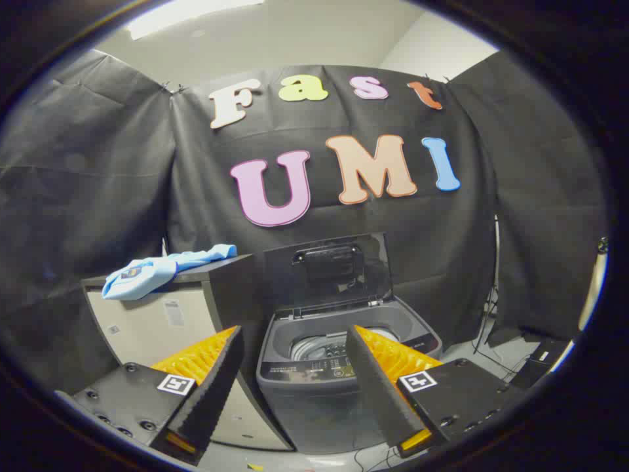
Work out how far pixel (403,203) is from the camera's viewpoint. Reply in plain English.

Pixel (403,203) has a depth from the camera of 80.6 centimetres.

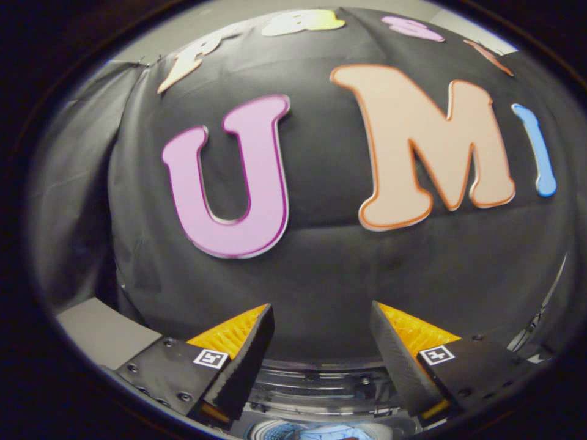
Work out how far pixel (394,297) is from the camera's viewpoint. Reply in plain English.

Pixel (394,297) has a depth from the camera of 28.1 centimetres.

